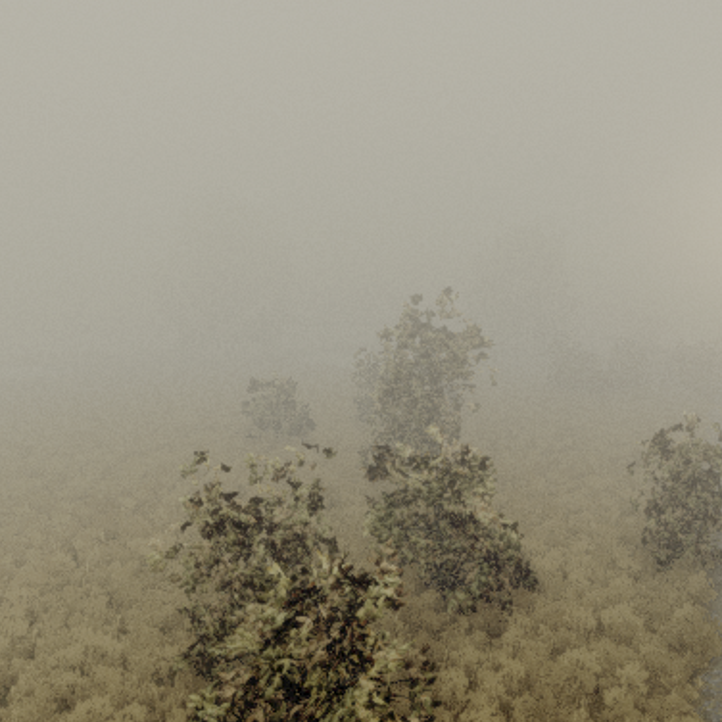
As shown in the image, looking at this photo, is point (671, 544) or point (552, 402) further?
point (552, 402)

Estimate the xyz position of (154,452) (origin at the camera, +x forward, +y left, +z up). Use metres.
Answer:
(25.63, 7.96, -3.38)

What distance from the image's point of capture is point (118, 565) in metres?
15.5

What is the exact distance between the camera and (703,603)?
1339cm

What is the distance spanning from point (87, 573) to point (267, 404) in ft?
44.8

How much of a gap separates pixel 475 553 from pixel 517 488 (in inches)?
324

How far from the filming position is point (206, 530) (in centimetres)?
1021

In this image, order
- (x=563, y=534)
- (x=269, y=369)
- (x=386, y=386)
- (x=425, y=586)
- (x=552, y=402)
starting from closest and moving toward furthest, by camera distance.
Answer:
(x=425, y=586)
(x=563, y=534)
(x=386, y=386)
(x=552, y=402)
(x=269, y=369)

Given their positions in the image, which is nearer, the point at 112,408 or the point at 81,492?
the point at 81,492

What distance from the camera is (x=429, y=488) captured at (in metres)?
13.0

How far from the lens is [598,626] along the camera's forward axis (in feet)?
42.8

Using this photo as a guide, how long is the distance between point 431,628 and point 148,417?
24782 mm

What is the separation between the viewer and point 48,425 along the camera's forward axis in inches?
1253

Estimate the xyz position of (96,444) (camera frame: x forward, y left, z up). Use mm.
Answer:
(28002, 11098, -3333)

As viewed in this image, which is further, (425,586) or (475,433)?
(475,433)

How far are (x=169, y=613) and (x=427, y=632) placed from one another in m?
5.06

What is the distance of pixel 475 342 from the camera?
753 inches

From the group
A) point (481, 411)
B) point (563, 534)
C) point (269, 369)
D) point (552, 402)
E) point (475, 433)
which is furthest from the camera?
point (269, 369)

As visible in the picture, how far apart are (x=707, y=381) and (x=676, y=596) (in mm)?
34202
